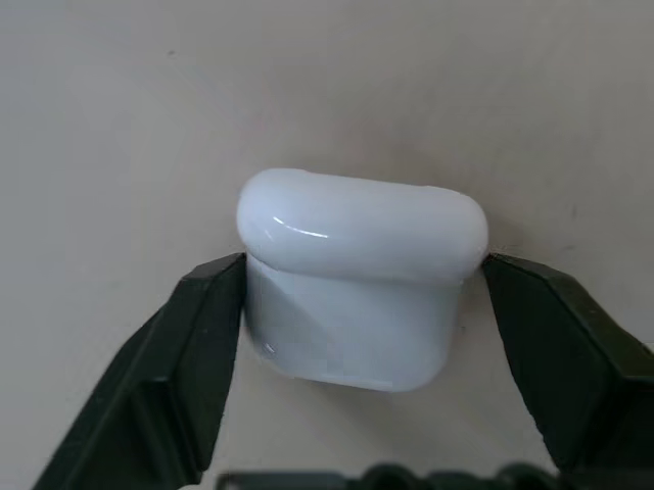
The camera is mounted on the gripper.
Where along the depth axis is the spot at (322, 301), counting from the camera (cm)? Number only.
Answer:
8.8
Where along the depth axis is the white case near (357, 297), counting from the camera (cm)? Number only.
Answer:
8.7
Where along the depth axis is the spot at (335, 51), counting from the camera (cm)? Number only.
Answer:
9.7
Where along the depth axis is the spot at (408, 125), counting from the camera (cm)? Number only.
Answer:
9.7
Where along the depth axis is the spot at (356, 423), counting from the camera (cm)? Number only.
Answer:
9.8
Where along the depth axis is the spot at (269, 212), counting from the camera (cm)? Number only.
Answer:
7.8
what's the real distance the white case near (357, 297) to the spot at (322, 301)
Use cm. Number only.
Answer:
0.8
